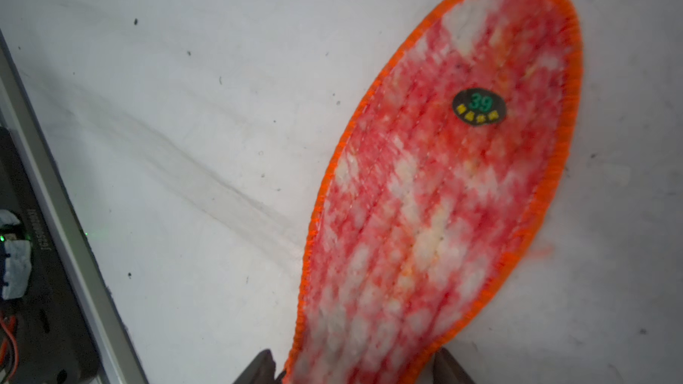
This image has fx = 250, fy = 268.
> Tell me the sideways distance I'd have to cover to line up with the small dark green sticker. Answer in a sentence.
The TCP must translate sideways to align with the small dark green sticker, by 1.6 inches right.
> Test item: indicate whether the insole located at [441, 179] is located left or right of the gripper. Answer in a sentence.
Aligning the TCP with the insole requires a shift to the right.
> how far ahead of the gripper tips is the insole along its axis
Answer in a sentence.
To be level with the insole, the gripper must still advance 0.9 inches.
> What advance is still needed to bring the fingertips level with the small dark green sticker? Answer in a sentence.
The approach depth from the fingertips to the small dark green sticker is about 1.2 inches.
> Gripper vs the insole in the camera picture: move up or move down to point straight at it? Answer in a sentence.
To point straight at the insole, the robot's hand shifts in its camera picture up.
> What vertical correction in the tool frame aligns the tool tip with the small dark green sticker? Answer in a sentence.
The vertical component of the small dark green sticker's offset from the gripper axis, in the wrist image, is 3.2 inches up.
